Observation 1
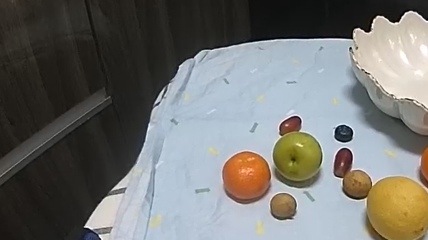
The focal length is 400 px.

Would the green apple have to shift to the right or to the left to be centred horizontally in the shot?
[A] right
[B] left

[B]

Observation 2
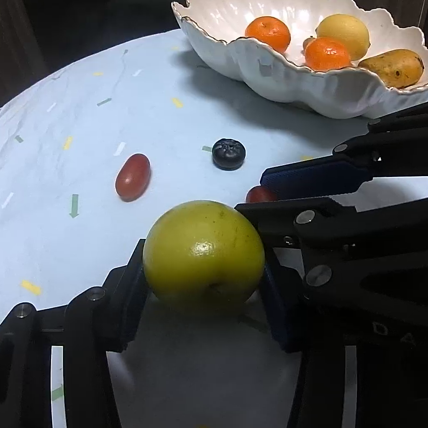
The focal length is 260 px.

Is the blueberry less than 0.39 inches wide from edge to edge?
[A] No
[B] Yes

[A]

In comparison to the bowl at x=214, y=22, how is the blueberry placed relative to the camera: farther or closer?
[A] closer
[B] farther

[A]

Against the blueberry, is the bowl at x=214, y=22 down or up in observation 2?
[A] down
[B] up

[B]

